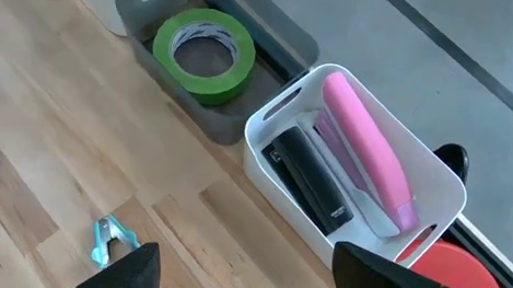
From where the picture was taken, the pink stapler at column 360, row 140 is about 35 cm away.
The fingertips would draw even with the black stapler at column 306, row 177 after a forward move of 26 cm.
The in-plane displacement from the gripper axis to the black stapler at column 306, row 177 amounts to 8 cm right and 6 cm down.
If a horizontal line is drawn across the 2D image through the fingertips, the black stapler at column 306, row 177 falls above it.
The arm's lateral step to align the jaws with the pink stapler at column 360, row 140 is 13 cm right.
